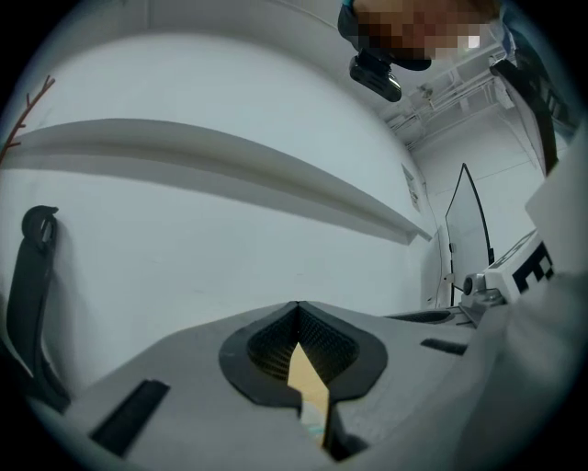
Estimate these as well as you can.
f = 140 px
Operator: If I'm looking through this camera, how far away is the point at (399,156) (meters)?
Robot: 1.315
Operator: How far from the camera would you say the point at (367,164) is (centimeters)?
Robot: 77.6
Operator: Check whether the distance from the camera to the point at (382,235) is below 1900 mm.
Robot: yep
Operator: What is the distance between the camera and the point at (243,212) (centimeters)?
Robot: 52.6
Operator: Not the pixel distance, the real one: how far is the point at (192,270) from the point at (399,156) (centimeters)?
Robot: 213.4
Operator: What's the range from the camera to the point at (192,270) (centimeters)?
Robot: 40.1
